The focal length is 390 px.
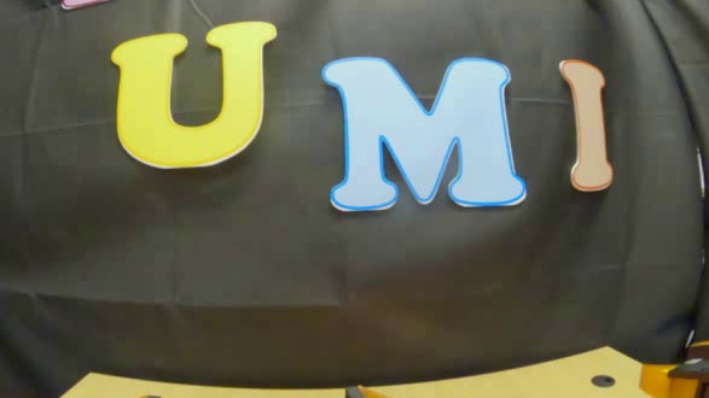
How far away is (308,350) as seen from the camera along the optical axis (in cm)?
70.4

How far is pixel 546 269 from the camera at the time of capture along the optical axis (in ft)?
2.440

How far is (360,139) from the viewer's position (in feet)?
2.499

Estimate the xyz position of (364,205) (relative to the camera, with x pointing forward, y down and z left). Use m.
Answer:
(0.743, 0.014, -0.019)

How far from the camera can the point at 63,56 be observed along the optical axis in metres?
0.748

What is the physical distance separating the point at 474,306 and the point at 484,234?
16.1cm

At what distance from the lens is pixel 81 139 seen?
717mm

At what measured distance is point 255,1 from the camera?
82.3 centimetres

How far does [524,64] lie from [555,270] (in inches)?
20.31

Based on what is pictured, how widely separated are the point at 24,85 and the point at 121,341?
82.0 cm

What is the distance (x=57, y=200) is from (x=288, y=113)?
0.570 metres

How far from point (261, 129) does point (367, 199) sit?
0.267 metres

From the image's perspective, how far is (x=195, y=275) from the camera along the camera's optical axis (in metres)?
0.696

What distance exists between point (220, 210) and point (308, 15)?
55.9cm

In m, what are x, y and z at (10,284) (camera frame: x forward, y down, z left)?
(0.626, 0.227, 0.803)

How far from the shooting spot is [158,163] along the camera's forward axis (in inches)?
28.54

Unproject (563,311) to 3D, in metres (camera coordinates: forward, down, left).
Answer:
(0.730, 0.258, -0.477)

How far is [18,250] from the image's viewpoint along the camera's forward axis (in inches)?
25.39
